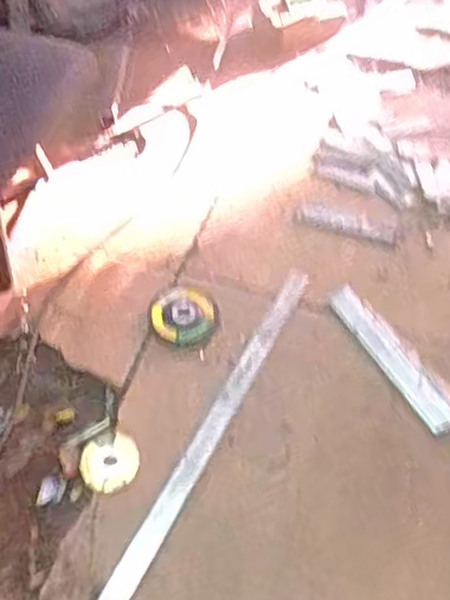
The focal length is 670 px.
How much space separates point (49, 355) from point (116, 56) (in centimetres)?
55.1

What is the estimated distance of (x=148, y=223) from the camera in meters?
0.89

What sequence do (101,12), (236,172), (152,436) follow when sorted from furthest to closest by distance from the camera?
(101,12), (236,172), (152,436)

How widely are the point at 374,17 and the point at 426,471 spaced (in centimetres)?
82.6

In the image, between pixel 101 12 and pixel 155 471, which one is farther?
pixel 101 12

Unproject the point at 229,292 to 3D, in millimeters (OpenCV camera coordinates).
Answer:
(4, -11, 821)

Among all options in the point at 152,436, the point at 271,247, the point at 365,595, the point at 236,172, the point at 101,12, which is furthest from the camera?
the point at 101,12

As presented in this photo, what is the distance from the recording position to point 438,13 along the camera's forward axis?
3.845 feet

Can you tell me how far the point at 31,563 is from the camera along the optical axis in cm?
63.7

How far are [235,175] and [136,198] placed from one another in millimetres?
146

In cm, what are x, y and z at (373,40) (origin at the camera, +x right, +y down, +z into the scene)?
(25.7, -45.0, 113.2)

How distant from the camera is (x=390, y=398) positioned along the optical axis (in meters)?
0.75

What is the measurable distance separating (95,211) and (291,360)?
1.102 ft

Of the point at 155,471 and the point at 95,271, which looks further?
the point at 95,271

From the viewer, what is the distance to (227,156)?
3.183ft

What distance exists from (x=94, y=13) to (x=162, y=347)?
652mm

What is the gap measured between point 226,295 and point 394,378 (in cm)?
21.1

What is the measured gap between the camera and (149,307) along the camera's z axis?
0.80 metres

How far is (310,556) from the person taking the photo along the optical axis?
65.7 cm

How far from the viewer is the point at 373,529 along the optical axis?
0.67m

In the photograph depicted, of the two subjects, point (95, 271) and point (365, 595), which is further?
point (95, 271)

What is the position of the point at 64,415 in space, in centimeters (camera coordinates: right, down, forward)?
(-17.0, 11.9, 72.1)

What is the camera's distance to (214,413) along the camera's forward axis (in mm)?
726
